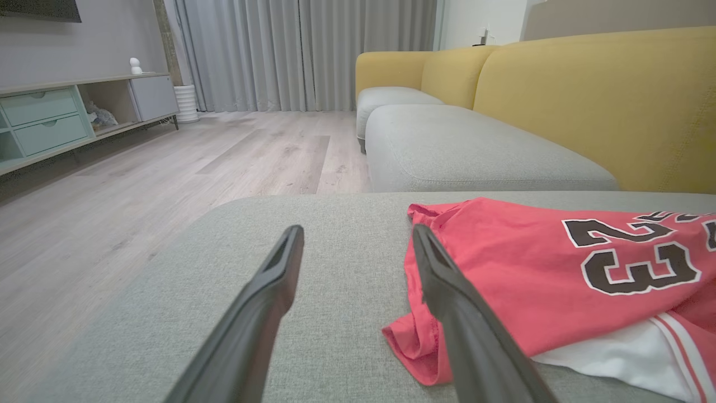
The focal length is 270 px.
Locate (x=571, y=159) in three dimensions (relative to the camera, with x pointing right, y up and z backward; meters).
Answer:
(0.548, 0.138, -0.681)

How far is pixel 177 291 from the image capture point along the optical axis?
10.52 inches

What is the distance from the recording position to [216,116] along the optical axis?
321.3 cm

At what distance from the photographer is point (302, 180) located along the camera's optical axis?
1.479 meters

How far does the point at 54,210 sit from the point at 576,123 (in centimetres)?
211.0

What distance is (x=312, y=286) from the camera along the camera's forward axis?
26.0 centimetres

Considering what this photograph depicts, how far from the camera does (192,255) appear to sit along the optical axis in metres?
0.322

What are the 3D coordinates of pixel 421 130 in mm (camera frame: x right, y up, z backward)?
(211, 274, -901)

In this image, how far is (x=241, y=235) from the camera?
349mm

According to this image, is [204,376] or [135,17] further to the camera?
[135,17]

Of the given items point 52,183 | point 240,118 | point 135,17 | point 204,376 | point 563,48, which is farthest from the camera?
point 240,118

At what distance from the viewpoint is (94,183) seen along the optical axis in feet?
4.721

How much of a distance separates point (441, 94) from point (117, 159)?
2320mm

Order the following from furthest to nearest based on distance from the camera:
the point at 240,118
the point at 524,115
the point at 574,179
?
the point at 240,118 > the point at 524,115 > the point at 574,179

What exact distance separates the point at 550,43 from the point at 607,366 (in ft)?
4.056

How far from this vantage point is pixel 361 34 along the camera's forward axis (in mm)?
3200

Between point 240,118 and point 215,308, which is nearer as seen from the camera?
point 215,308

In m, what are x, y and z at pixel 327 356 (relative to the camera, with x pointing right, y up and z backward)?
(-0.022, -0.105, -0.199)

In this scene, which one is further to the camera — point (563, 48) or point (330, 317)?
point (563, 48)

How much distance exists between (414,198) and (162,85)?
108.97 inches

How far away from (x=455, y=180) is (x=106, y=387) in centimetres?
61.9

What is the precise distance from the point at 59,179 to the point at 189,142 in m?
0.855

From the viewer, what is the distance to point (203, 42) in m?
3.134
